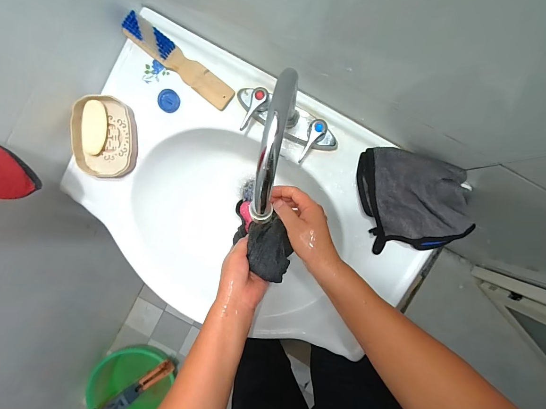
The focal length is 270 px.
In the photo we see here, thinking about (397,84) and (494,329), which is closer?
(397,84)

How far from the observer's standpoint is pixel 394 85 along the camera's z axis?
568mm

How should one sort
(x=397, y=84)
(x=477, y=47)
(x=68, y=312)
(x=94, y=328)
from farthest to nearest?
1. (x=94, y=328)
2. (x=68, y=312)
3. (x=397, y=84)
4. (x=477, y=47)

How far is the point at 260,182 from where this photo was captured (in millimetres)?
237

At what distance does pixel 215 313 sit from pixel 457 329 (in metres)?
1.294

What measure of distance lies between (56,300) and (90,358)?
39.6cm

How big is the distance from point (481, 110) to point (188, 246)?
588mm

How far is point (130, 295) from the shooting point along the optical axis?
1.241m

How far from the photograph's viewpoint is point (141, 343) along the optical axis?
126.8cm

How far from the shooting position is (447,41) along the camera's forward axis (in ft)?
1.568

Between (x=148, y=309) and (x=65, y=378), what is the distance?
0.372 meters

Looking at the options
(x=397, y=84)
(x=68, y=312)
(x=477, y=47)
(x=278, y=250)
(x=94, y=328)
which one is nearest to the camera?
(x=278, y=250)

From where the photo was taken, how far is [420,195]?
1.346 ft

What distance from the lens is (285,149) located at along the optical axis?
1.486 feet

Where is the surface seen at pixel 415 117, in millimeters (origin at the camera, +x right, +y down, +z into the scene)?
(293, -178, 557)

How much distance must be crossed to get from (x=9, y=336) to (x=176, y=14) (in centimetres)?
104.0

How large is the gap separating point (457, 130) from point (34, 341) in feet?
4.473

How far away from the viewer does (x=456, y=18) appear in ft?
1.497

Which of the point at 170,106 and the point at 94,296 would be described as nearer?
the point at 170,106

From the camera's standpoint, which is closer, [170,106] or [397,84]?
[170,106]

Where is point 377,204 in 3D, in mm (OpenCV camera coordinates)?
(164, -1, 423)

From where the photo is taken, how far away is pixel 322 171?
17.83 inches

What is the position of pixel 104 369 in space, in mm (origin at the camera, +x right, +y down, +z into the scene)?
(-753, 738, 1191)
